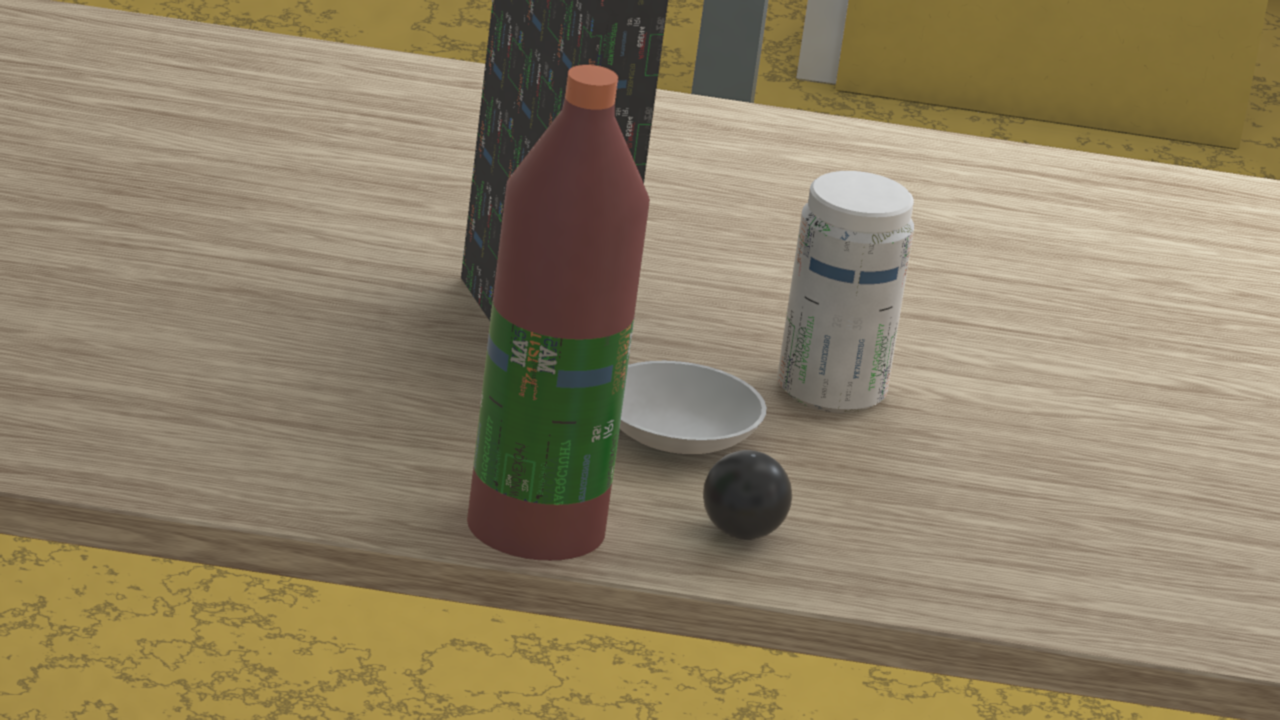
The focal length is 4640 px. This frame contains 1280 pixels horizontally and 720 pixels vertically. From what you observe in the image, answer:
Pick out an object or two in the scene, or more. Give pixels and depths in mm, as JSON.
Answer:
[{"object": "jar", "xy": [846, 292], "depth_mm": 3075}, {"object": "ball", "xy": [747, 494], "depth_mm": 2912}]

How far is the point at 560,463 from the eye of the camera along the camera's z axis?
2.861 m

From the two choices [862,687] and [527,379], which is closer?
[527,379]

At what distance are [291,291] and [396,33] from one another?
242.6 cm

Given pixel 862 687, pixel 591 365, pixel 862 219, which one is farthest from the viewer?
pixel 862 687

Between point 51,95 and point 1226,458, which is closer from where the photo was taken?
point 1226,458

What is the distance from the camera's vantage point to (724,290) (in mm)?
3271

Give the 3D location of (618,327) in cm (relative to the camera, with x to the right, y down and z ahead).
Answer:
(-1.3, -2.0, 283.6)

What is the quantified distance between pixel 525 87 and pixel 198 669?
49.61 inches

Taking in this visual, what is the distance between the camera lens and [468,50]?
5.568 metres

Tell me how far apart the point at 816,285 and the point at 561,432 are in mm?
299

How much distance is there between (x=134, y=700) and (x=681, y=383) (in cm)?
119.2

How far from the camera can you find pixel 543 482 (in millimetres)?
2866

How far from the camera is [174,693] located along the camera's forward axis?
13.684 ft

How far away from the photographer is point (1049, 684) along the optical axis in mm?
2878

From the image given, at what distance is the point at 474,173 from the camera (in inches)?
125.83

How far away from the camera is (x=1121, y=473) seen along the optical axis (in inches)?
121.75

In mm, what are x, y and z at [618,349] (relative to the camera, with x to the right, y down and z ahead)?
(-13, -6, 2845)
